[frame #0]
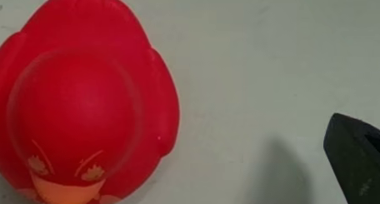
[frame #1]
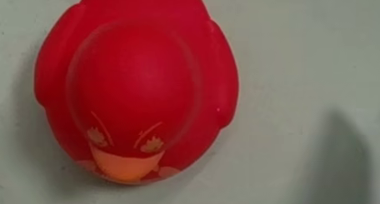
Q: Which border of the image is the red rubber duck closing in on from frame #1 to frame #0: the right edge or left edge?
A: left edge
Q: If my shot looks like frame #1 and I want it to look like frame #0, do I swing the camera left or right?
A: right
